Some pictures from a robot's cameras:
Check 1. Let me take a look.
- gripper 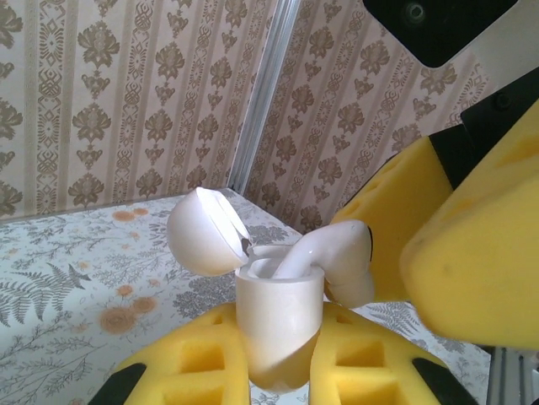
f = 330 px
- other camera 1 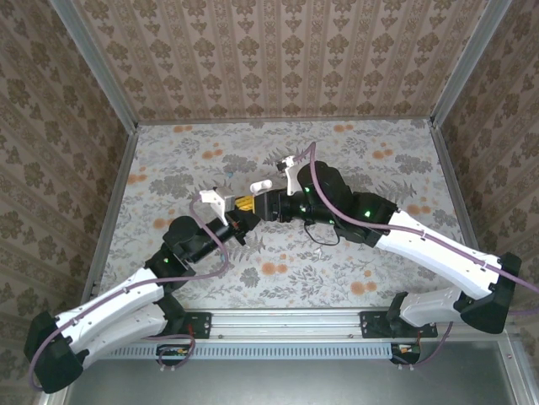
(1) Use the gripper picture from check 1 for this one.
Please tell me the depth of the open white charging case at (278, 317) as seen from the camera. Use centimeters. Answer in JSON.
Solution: {"result_cm": 6.9}
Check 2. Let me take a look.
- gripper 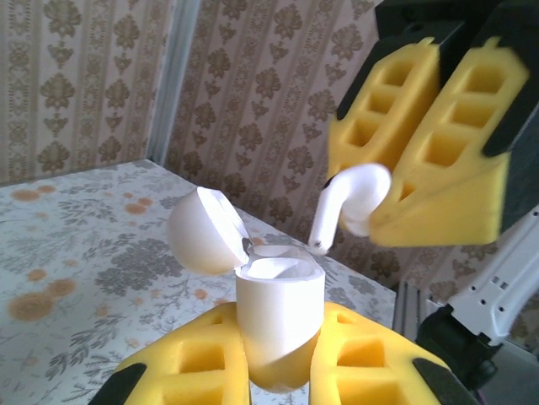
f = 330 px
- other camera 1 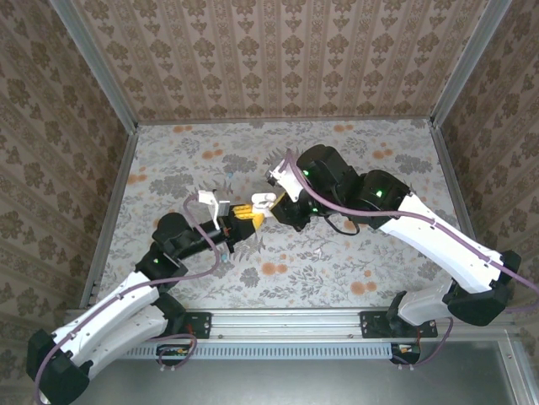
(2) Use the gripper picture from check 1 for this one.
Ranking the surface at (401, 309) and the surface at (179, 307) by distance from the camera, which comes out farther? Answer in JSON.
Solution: {"result": "surface at (401, 309)"}
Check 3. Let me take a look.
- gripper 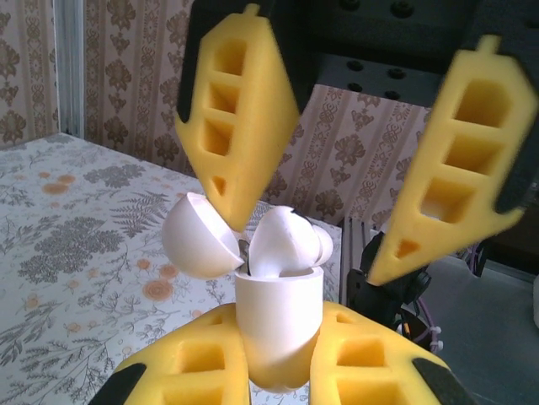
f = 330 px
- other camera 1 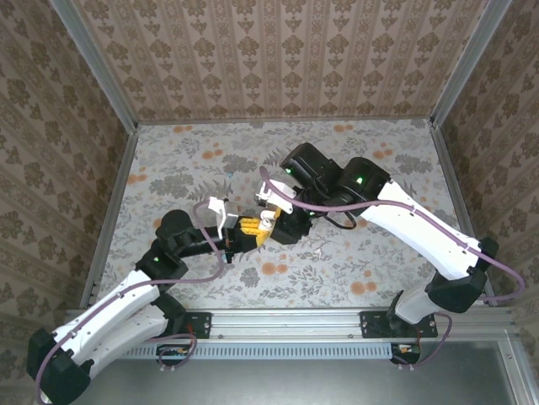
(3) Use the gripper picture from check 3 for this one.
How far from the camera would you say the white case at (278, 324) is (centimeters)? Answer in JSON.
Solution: {"result_cm": 6.9}
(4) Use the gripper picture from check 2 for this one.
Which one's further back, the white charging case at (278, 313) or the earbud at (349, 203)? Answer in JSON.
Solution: {"result": "earbud"}
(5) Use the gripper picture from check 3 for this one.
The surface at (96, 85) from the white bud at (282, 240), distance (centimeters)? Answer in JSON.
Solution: {"result_cm": 88.5}
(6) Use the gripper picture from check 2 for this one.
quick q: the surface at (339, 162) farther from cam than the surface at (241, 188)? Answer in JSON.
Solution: {"result": false}
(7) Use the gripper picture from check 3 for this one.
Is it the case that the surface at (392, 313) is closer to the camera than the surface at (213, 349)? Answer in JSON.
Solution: {"result": false}
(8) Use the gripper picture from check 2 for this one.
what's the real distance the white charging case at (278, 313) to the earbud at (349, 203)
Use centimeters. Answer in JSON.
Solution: {"result_cm": 4.2}
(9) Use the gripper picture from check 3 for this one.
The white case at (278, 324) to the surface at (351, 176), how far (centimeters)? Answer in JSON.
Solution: {"result_cm": 70.7}
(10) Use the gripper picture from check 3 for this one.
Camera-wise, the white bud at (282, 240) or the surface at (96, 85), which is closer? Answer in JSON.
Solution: {"result": "white bud at (282, 240)"}
